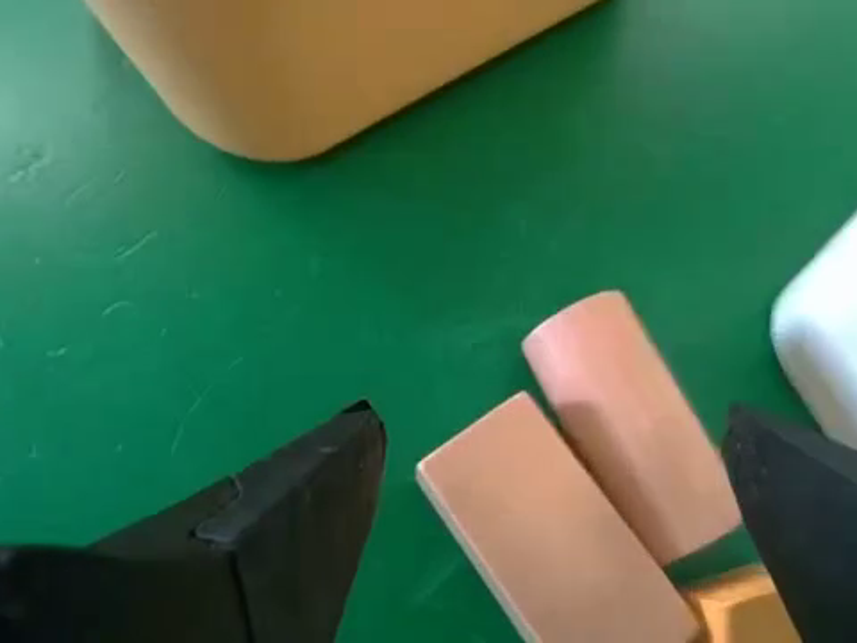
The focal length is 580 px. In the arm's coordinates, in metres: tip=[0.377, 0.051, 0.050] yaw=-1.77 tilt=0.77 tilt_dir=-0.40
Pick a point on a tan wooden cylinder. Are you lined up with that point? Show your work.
Tan wooden cylinder: at (648, 454)
Where the gripper would land, going straight down: (510, 470)
Gap right in the image ≈ 0.039 m
Gap up in the image ≈ 0.006 m
Image right, in the arm's axes = (cos(yaw), sin(yaw)) = (cos(-1.77), sin(-1.77)) = (-0.198, -0.980)
Image up, in the arm's axes = (-sin(yaw), cos(yaw)) = (0.980, -0.198)
Move = gap right × image right + gap up × image up = 0.039 × (-0.198, -0.980) + 0.006 × (0.980, -0.198) = (-0.002, -0.039) m
Goal = tip + move = (0.377, 0.051) + (-0.002, -0.039) = (0.375, 0.012) m
Distance to move = √((-0.002)² + (-0.039)²) = 0.039 m
Lined up (within 0.02 m)? 0.039 ≥ 0.02, so no
